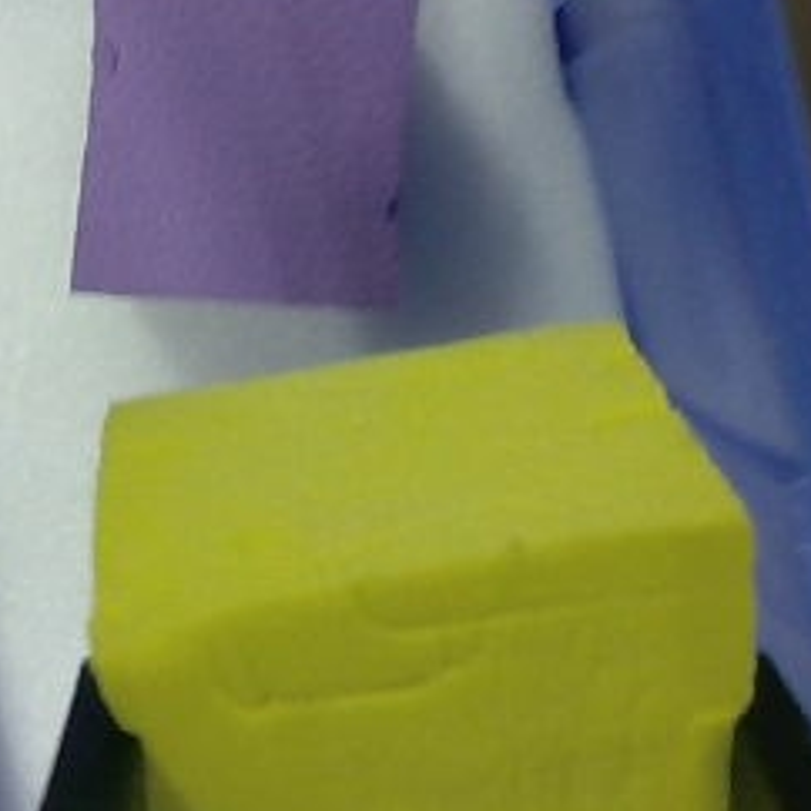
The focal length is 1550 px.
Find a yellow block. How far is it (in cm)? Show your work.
Position in the image: (427, 661)
Endpoints: (92, 651), (752, 651)
Size in the image = 752 - 92 = 660 px
True size ≈ 5.7 cm
Depth = focal length * true size / size in the image = 1550 * 5.7 / 660 = 13.4 cm
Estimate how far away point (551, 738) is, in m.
0.136
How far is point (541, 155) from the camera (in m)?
0.356
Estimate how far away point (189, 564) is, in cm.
13.8
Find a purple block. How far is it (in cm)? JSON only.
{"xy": [249, 132], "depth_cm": 30.6}
